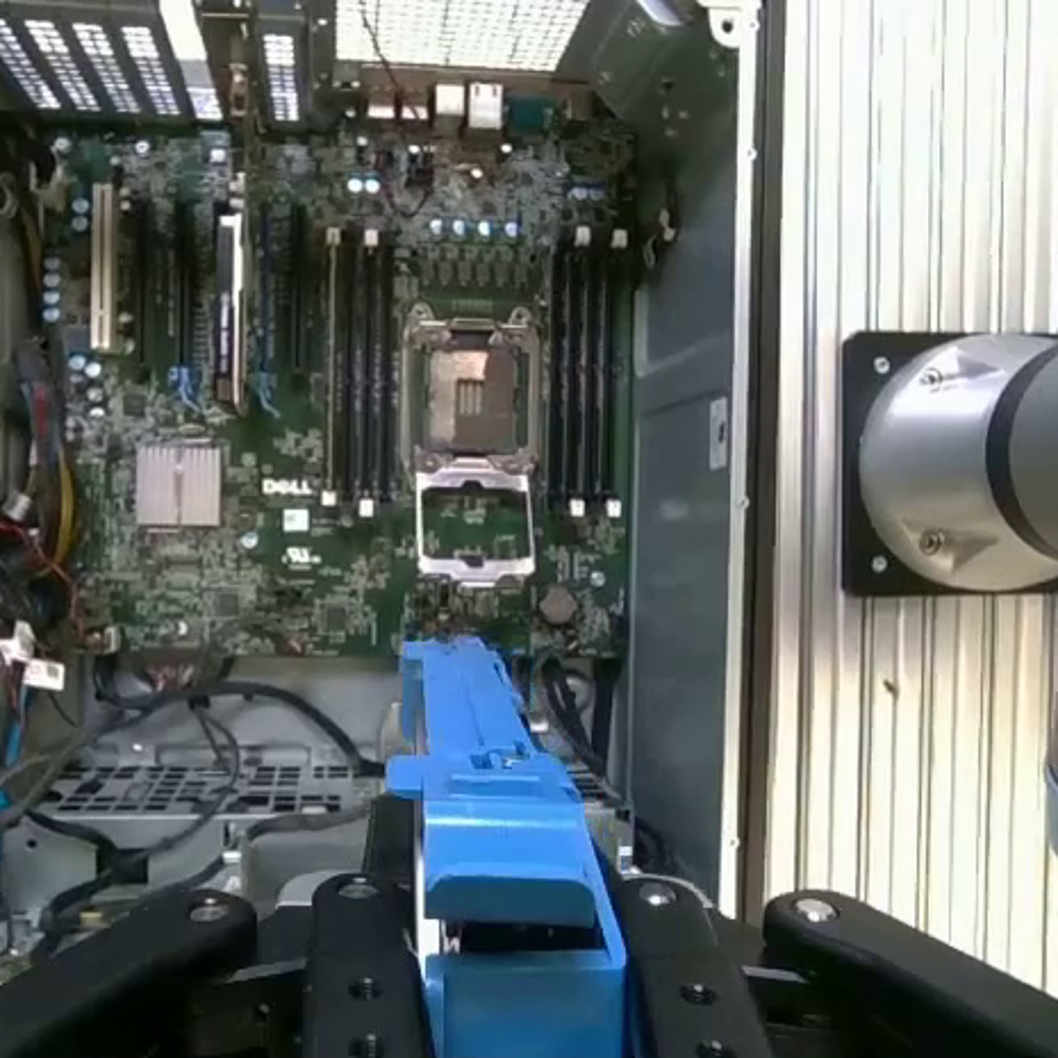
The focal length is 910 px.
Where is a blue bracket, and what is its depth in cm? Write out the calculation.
Location: (506, 831)
Opposite edges: (424, 870), (590, 840)
Size in pixels = √((590 - 424)² + (870 - 840)²) = 169 px
Real size ≈ 2.1 cm
Distance = focal length · real size / size in pixels = 910 · 2.1 / 169 = 11.3 cm
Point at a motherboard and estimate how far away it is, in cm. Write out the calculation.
Location: (344, 346)
Opposite edges: (341, 133), (341, 654)
Size in pixels = 654 - 133 = 521 px
Real size ≈ 28.7 cm
Distance = focal length · real size / size in pixels = 910 · 28.7 / 521 = 50.1 cm
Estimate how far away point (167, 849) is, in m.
0.42
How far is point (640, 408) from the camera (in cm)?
50.5
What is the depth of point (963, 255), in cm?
55.3
